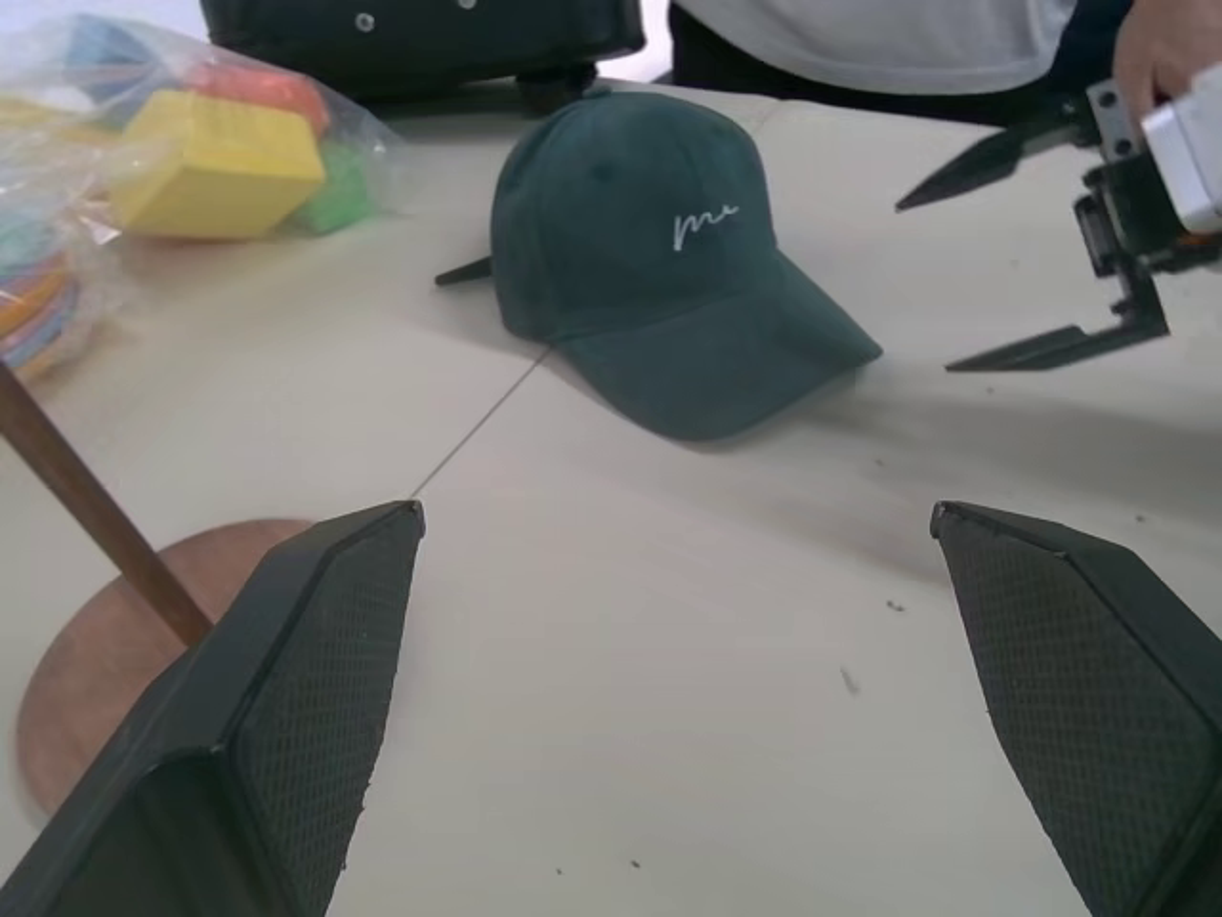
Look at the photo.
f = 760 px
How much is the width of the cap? 0.146 m
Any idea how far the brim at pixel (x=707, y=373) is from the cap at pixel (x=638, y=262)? 0.068 m
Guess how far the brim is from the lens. 0.372 m
